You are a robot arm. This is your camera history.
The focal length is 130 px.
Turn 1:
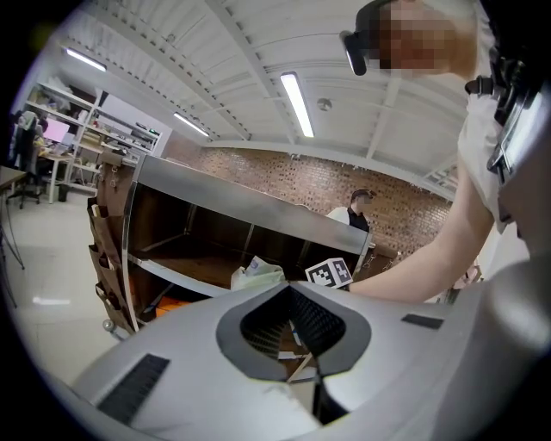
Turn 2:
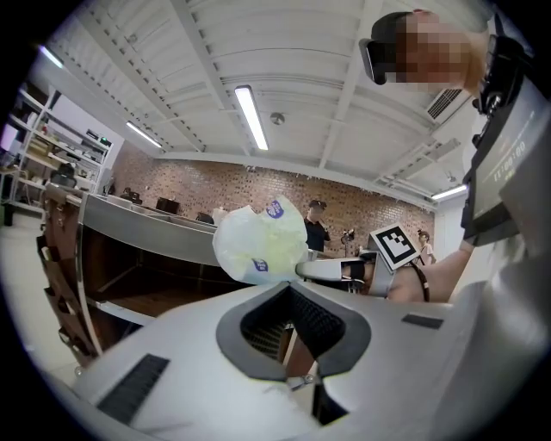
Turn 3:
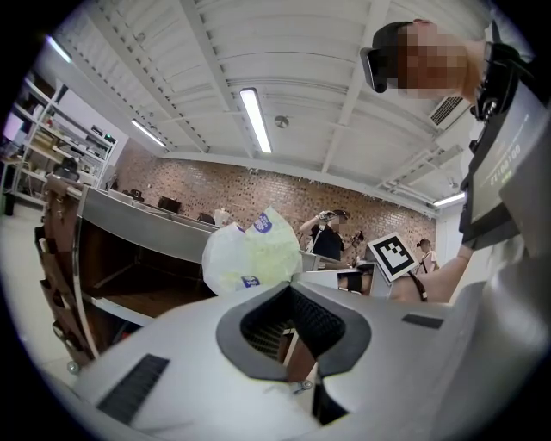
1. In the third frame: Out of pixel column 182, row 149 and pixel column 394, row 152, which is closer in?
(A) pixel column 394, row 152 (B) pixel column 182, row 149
A
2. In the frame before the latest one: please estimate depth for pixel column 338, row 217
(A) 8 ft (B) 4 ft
A
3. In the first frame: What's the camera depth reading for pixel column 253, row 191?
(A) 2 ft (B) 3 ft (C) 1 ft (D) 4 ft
C
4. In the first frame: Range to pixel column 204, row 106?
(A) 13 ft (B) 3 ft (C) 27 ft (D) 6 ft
D
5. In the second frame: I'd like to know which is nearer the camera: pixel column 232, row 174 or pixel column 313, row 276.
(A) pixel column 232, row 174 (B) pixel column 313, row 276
B
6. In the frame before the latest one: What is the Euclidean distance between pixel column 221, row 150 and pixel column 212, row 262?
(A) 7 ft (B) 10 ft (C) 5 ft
B
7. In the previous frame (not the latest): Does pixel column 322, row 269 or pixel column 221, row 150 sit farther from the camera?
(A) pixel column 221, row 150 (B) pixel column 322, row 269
A
